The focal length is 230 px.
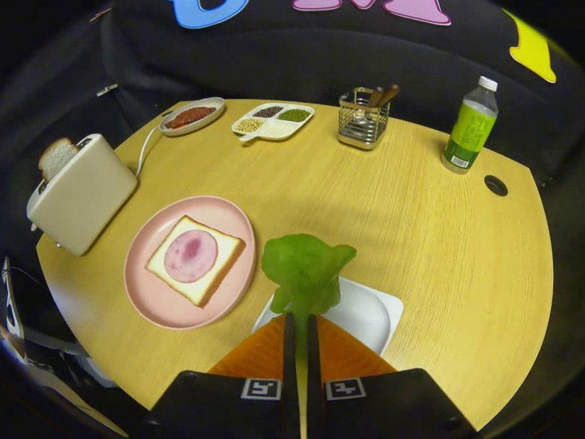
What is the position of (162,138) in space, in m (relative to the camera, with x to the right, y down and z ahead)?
(-0.369, -0.264, 0.547)

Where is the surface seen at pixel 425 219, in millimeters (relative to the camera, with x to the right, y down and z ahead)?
(184, -2, 285)

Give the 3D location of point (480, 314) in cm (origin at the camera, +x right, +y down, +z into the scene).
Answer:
(22.6, 13.0, 18.9)

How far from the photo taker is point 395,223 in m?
0.289

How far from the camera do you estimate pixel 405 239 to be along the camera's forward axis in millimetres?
272

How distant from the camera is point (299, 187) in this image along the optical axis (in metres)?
0.352

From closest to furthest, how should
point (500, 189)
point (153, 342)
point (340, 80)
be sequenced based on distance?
point (153, 342) → point (500, 189) → point (340, 80)

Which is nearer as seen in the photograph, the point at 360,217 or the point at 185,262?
the point at 185,262

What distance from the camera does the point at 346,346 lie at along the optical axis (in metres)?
0.100

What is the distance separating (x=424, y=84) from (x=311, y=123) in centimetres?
29.5

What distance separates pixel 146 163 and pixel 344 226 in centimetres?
49.3

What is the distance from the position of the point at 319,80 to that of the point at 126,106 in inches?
36.61

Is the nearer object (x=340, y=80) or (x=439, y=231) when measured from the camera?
(x=439, y=231)

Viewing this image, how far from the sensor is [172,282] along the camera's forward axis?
253 millimetres

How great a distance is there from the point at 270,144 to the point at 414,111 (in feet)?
1.201

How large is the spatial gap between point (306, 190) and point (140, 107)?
105.0 centimetres

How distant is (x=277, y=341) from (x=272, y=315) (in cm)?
13.2

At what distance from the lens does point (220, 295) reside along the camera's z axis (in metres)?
0.250

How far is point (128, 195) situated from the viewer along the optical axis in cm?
39.8

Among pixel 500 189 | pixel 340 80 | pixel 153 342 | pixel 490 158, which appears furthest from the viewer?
pixel 340 80

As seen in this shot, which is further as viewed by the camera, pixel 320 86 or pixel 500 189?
pixel 320 86

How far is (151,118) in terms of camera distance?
0.882 meters

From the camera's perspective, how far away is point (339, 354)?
9.3 centimetres
